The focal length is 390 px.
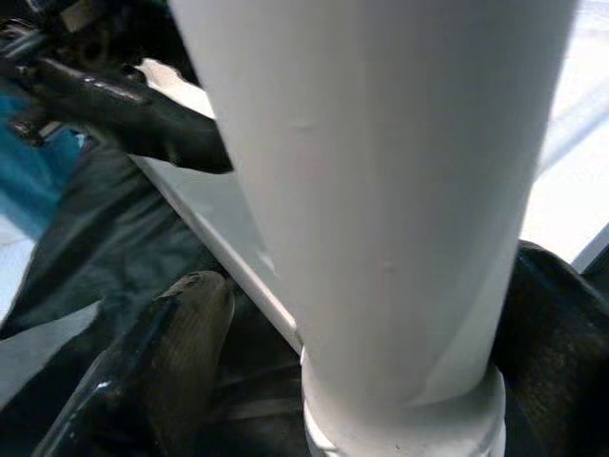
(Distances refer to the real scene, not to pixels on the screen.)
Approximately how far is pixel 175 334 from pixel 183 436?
18mm

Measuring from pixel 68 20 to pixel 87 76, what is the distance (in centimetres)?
2.4

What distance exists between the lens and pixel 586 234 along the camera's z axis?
0.593ft

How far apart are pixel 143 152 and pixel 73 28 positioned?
49 millimetres

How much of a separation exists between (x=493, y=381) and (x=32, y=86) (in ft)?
0.483

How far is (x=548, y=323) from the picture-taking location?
64 mm

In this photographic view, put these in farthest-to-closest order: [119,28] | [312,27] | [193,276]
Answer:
[119,28] → [193,276] → [312,27]

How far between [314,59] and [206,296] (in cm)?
5.9

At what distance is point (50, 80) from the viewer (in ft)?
0.382

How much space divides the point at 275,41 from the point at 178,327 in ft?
0.175

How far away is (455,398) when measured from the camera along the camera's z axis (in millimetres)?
68

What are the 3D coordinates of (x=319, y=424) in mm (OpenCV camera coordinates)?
(3, 40, 77)

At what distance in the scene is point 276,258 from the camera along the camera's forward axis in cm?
5.6

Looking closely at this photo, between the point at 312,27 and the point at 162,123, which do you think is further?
the point at 162,123

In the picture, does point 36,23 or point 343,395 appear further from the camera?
point 36,23

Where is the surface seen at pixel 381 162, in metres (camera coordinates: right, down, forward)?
(0.008, -0.007, 0.041)

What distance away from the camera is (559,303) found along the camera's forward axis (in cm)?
6.3

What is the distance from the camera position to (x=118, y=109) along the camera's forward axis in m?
0.107

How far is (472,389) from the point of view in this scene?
70mm

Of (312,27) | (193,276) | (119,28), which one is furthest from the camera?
(119,28)

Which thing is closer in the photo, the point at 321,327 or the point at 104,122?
the point at 321,327

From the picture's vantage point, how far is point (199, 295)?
0.262 feet

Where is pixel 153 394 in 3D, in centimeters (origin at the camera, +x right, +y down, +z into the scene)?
(-2.4, 2.7, 6.1)
